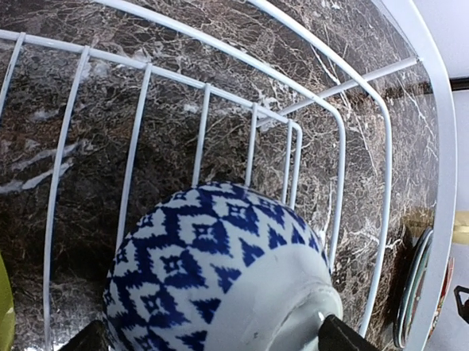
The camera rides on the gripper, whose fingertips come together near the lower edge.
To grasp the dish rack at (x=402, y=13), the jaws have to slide right.
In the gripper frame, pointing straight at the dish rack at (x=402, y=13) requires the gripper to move up.
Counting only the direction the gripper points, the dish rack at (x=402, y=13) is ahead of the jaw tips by 2.1 centimeters.
